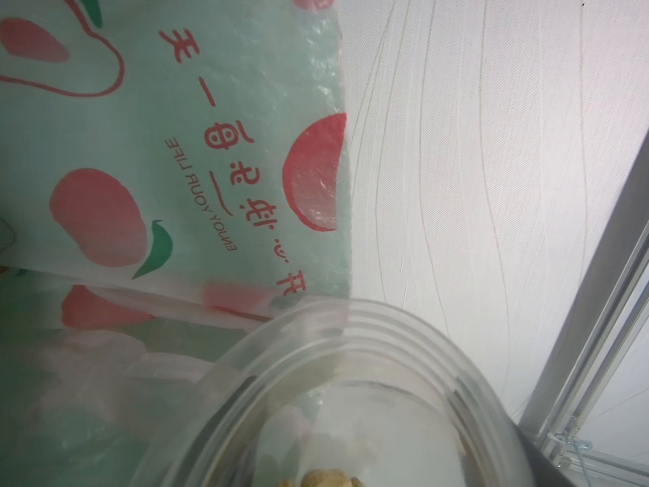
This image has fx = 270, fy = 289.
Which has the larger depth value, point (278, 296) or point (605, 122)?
Point (605, 122)
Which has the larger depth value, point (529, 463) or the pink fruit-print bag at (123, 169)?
The pink fruit-print bag at (123, 169)
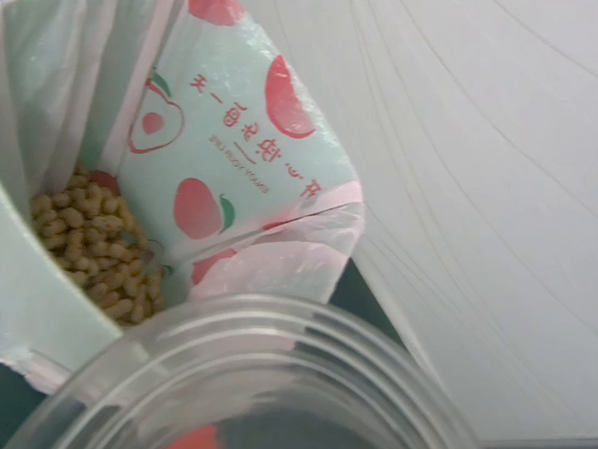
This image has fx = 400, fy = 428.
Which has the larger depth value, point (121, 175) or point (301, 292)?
Point (121, 175)
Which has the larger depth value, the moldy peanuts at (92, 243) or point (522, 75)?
Point (522, 75)
